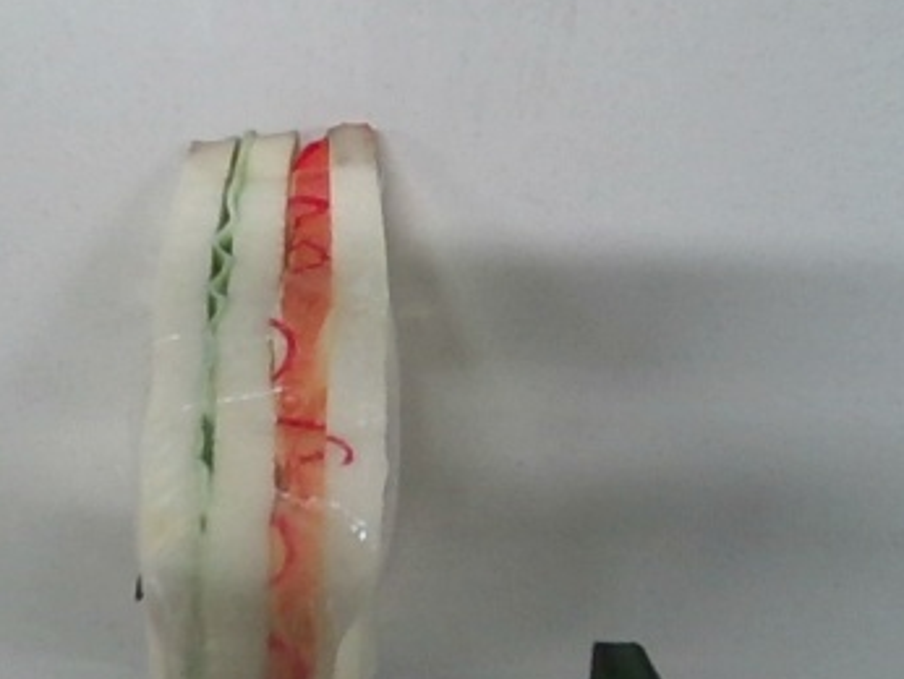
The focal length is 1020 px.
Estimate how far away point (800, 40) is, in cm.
24.4
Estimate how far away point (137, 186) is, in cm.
25.5
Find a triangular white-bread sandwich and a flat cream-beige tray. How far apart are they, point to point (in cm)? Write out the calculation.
Triangular white-bread sandwich: at (270, 473), depth ≈ 19.7 cm
Flat cream-beige tray: at (790, 212), depth ≈ 25.4 cm
Gap in the image plane ≈ 13.7 cm
Depth gap = 25.4 − 19.7 = 5.7 cm
Total distance = √(gap in the image plane² + depth gap²) = √(13.7² + 5.7²) = 14.8 cm
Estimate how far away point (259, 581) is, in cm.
18.7
